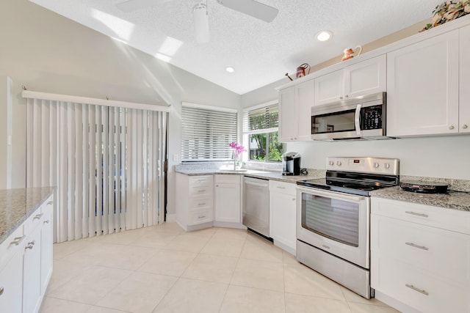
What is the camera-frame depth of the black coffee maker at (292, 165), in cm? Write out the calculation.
Edges: (291, 151), (291, 175)
True span across the view ~ 33.0 cm
Span in pixels = 175 - 151 = 24 px
Focal length ~ 210 px
Depth = focal length * true span / span in pixels = 210 * 33.0 / 24 = 288.8 cm
